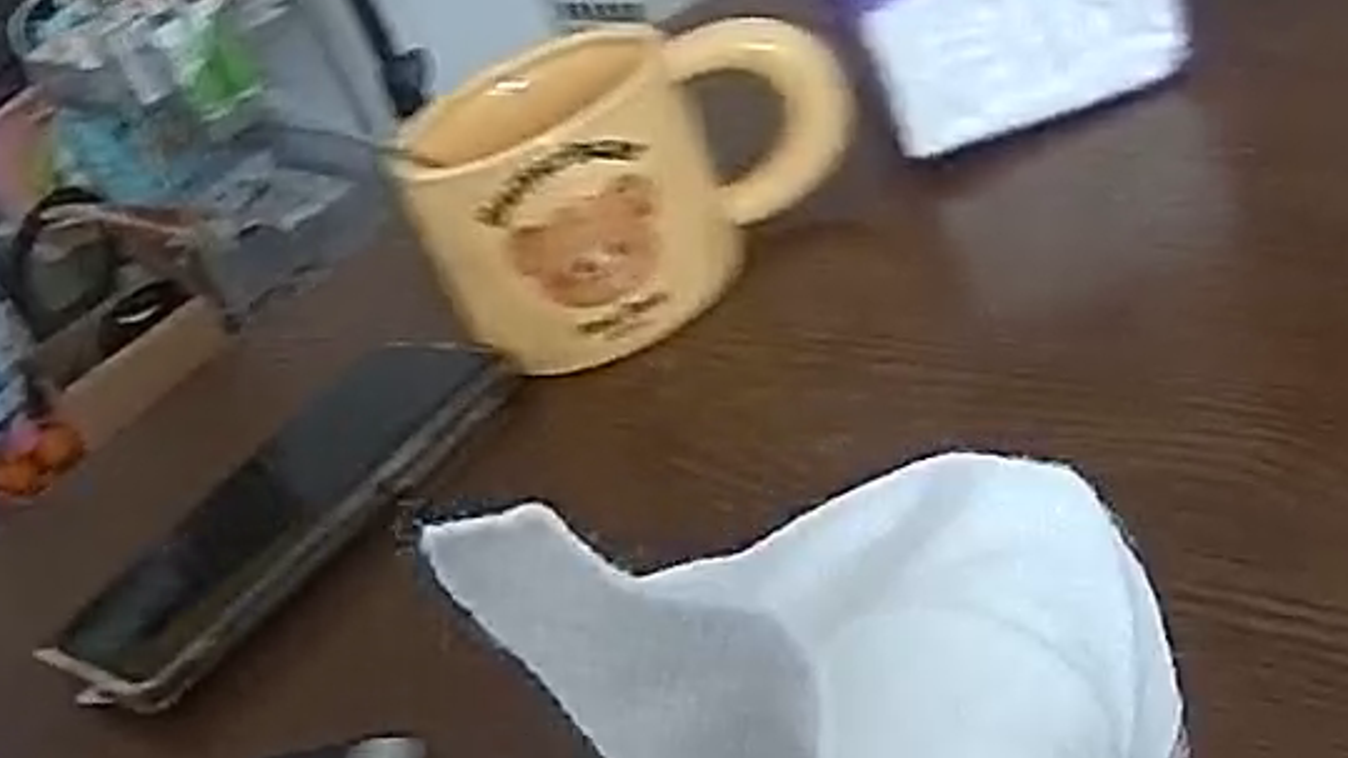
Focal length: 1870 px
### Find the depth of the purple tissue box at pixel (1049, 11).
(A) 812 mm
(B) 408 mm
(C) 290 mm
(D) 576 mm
(D) 576 mm

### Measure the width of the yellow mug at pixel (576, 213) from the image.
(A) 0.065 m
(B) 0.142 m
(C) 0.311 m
(B) 0.142 m

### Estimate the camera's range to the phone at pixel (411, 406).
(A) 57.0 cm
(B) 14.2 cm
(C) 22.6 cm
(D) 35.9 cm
(A) 57.0 cm

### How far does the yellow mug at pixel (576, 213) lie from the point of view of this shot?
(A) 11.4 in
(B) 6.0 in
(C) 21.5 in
(C) 21.5 in

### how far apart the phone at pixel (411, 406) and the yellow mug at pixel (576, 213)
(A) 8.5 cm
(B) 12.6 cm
(A) 8.5 cm

